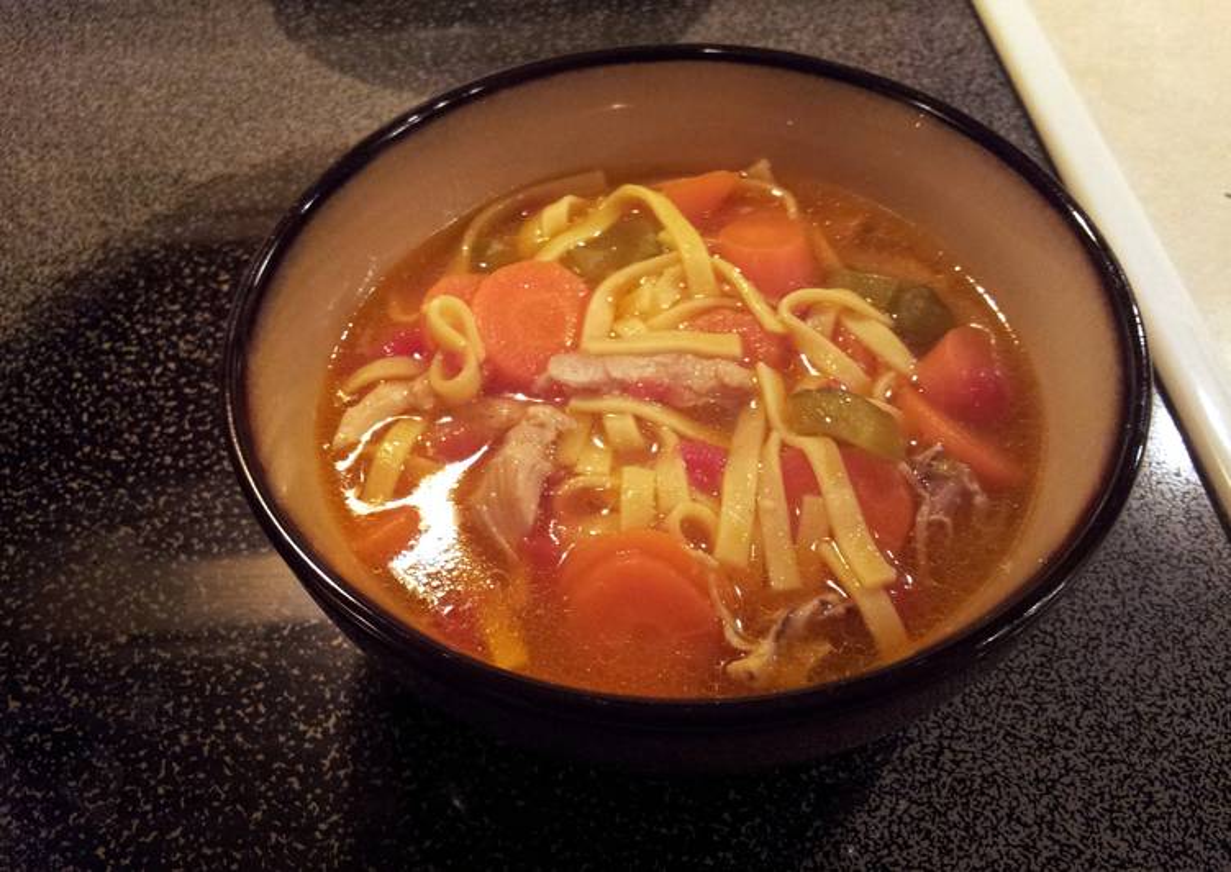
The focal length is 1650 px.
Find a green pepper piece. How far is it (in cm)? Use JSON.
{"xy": [846, 420], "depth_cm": 27.3}
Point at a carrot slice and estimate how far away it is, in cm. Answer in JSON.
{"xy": [640, 617], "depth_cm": 25.4}
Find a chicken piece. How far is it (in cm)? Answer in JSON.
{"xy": [654, 377], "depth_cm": 28.3}
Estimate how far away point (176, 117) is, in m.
0.37
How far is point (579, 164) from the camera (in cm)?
31.6
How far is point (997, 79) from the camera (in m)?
0.37
